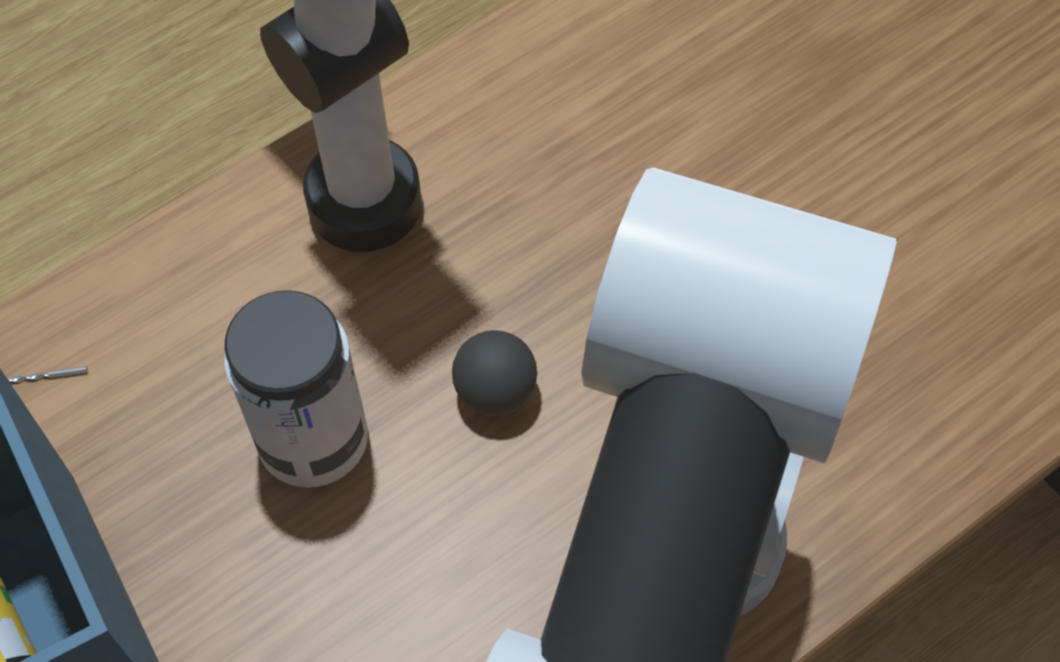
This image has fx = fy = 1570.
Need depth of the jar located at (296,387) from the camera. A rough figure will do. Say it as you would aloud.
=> ninety-one centimetres
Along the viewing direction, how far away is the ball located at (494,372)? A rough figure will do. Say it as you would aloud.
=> one hundred one centimetres
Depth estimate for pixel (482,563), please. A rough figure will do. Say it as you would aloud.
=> one hundred one centimetres
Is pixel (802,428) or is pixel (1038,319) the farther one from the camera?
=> pixel (1038,319)
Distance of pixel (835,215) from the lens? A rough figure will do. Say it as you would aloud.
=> one hundred thirteen centimetres
